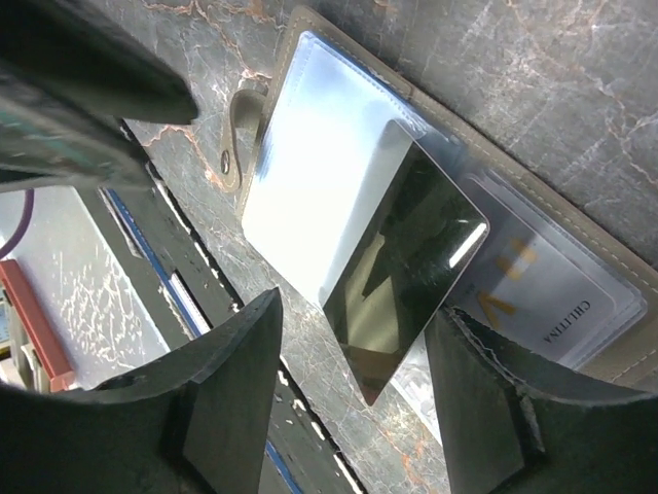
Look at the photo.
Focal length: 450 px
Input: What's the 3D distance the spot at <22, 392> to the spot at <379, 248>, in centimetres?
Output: 11.5 centimetres
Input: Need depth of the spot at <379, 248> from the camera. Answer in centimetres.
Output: 14.7 centimetres
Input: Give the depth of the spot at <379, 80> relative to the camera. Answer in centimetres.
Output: 14.2 centimetres
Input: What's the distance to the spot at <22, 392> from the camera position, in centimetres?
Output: 4.2 centimetres
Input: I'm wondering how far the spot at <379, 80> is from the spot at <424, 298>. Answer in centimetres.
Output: 7.0 centimetres
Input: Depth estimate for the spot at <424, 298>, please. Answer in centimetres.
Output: 13.0 centimetres
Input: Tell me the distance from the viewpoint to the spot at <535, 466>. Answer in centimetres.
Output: 6.2 centimetres
